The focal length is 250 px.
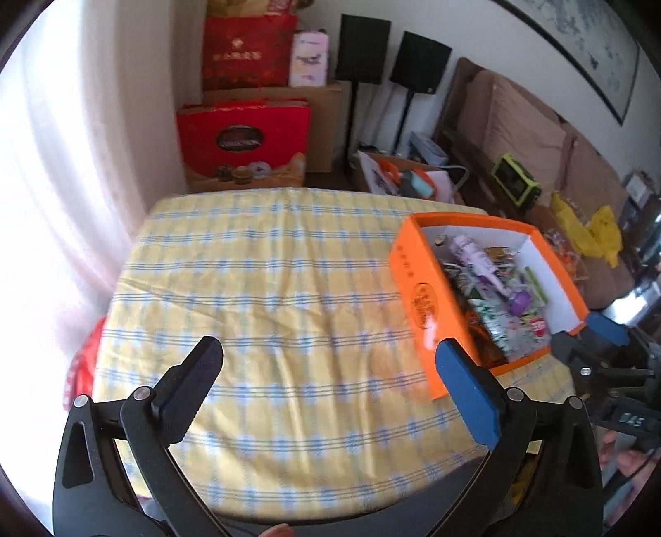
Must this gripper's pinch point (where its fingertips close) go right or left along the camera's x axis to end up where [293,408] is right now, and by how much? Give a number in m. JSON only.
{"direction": "left", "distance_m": 0.028}

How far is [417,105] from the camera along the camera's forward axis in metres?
0.905

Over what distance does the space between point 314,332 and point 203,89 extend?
24.74 inches

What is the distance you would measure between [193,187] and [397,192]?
0.579 m

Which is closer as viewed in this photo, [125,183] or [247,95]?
[125,183]

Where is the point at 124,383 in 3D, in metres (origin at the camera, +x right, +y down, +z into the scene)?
(-0.197, 0.114, 0.168)

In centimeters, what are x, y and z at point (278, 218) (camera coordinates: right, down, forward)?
(-6.5, -6.2, 32.4)

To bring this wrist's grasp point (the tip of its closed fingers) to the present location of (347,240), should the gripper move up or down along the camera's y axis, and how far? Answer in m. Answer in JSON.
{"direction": "up", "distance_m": 0.067}

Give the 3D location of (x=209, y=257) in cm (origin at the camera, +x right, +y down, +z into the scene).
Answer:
(-13.8, -1.0, 27.3)

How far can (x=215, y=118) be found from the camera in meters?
0.456

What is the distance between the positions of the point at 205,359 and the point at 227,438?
133mm

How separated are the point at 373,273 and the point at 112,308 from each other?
314 millimetres

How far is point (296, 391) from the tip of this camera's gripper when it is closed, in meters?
0.100

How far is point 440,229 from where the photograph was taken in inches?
11.01

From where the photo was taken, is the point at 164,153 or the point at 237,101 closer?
the point at 164,153

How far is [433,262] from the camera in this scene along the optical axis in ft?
0.687

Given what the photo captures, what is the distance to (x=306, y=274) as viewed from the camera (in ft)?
0.907

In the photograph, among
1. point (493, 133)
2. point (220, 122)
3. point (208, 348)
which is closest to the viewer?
point (208, 348)

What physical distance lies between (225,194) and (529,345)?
465 millimetres

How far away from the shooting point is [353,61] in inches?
21.94

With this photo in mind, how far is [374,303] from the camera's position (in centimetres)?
26.6

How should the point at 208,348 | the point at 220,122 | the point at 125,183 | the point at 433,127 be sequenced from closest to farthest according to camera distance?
the point at 208,348 → the point at 125,183 → the point at 220,122 → the point at 433,127

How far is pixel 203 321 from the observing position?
224mm

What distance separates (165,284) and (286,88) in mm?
538

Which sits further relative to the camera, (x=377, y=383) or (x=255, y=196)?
(x=255, y=196)

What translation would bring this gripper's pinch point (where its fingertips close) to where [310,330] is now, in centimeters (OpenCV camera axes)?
(-1.7, 2.6, 10.5)

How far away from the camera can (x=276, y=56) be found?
1.475 feet
